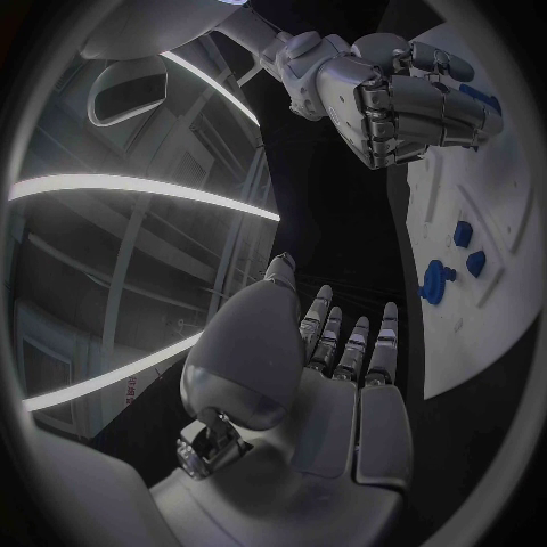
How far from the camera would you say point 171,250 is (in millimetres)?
1785

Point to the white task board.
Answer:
(491, 218)

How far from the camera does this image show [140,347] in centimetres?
175.7

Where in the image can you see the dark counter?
(342, 194)

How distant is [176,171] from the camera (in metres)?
1.841

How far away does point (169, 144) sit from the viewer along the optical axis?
163.2cm
